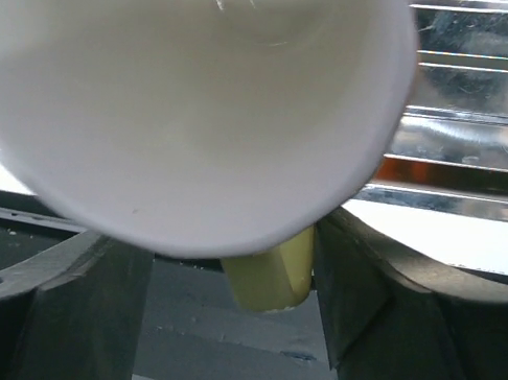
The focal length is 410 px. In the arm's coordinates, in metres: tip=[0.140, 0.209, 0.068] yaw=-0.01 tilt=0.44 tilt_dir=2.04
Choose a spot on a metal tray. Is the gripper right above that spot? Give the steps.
Metal tray: at (485, 36)
Going straight down, the gripper lands at: (256, 141)
Offset right in the picture ≈ 0.086 m
Offset up in the picture ≈ 0.053 m
Picture right, in the arm's axes = (cos(yaw), sin(yaw)) = (cos(-0.01), sin(-0.01)) = (1.000, -0.010)
Picture up, in the arm's axes = (-sin(yaw), cos(yaw)) = (0.010, 1.000)
Move = offset right × picture right + offset up × picture up = 0.086 × (1.000, -0.010) + 0.053 × (0.010, 1.000) = (0.087, 0.052) m
Goal = tip + move = (0.140, 0.209) + (0.087, 0.052) = (0.227, 0.261) m
Distance to move = √(0.087² + 0.052²) = 0.101 m
Lined up (within 0.02 m)? 0.101 ≥ 0.02, so no
